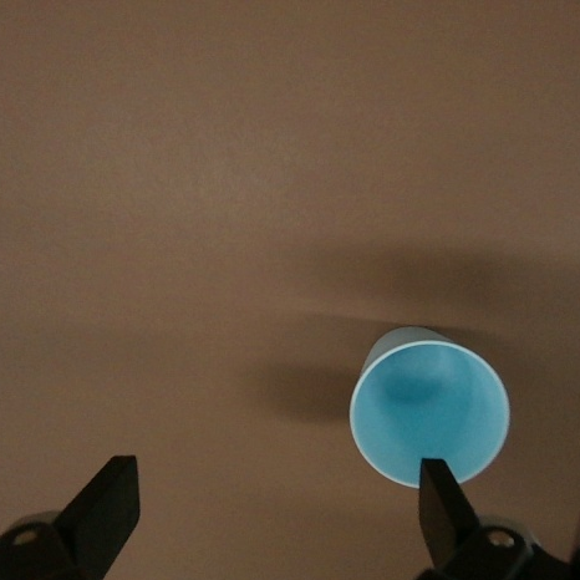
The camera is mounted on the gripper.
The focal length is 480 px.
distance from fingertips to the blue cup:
0.18 m.
